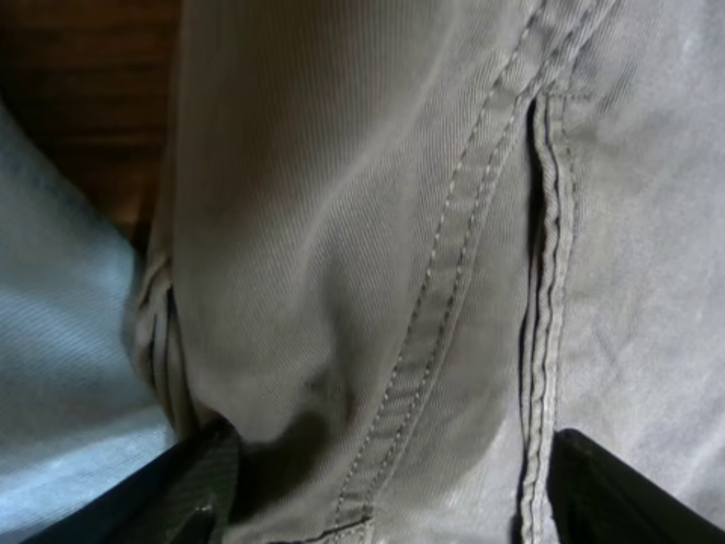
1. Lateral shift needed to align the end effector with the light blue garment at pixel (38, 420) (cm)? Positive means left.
6.1
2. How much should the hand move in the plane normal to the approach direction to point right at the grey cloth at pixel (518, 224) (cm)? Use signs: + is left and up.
[-2.4, 4.0]
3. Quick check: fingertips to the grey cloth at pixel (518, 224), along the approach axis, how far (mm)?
17
